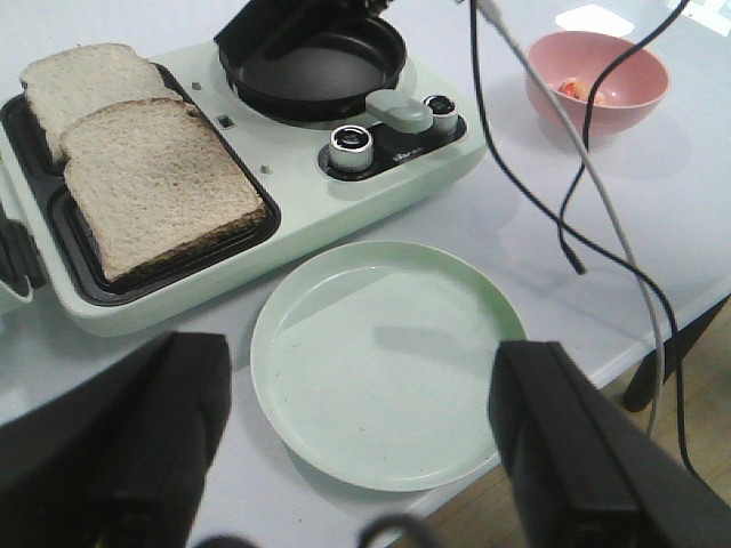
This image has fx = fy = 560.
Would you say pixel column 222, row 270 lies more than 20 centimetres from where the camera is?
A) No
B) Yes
B
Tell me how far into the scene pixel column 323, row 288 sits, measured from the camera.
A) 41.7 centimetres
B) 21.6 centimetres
A
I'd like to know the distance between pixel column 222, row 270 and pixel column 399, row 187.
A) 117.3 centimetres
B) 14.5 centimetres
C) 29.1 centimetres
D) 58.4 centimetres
B
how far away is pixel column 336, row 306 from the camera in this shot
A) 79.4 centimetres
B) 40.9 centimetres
B
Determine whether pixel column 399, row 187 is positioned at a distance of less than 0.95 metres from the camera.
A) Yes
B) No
A
